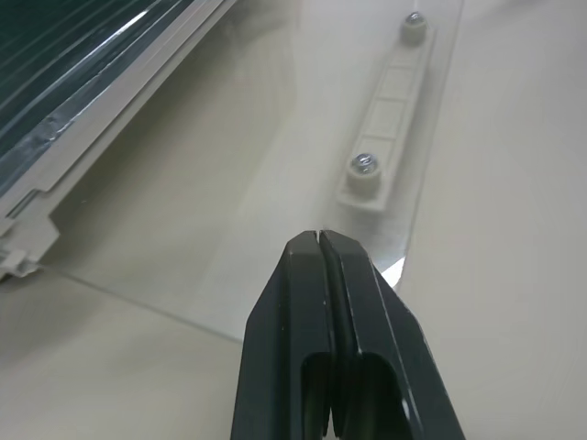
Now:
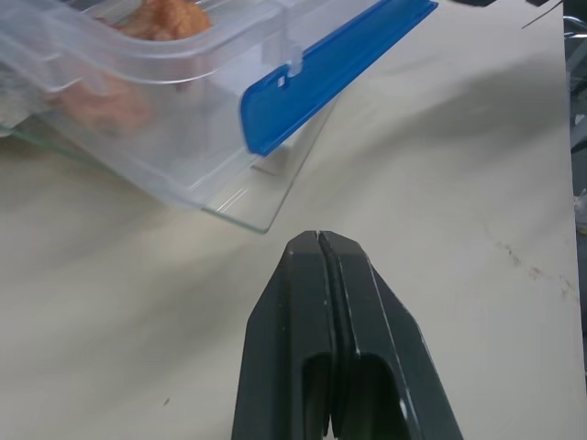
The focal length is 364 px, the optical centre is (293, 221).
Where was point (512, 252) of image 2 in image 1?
out of view
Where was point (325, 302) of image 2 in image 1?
on the gripper
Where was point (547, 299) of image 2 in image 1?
out of view
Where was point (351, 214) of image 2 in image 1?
[467, 312]
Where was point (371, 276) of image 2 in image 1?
on the gripper
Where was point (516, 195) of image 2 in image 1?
out of view
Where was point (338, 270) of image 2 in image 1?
on the gripper
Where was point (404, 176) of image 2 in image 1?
[536, 232]
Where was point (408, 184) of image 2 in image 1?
[547, 245]
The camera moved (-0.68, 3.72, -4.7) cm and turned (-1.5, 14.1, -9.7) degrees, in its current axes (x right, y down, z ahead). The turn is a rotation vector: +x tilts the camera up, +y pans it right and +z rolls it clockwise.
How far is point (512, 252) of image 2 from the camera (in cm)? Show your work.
In image 1: out of view, so can't triangulate
Depth by eye ≈ 17.4 cm
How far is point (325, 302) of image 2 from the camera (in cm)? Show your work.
In image 1: it moves with the camera, so can't triangulate
Depth by eye ≈ 6.5 cm
